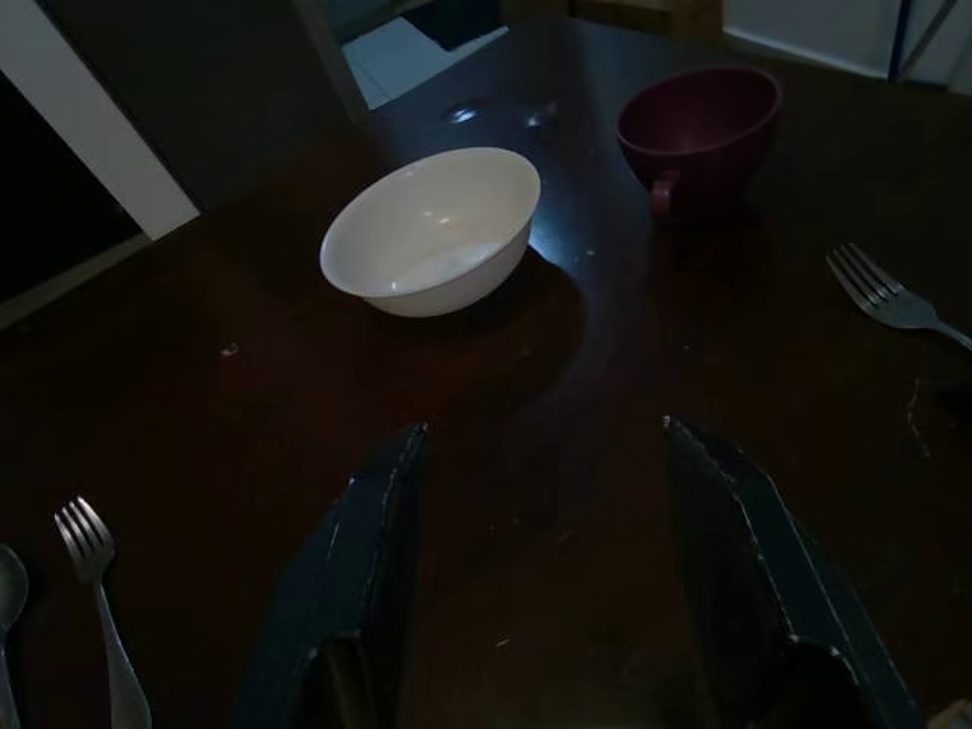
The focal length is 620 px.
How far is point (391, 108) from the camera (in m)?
0.666
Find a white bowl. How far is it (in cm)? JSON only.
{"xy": [433, 228], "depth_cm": 45.2}
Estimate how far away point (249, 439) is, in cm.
38.1
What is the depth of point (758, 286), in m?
0.344
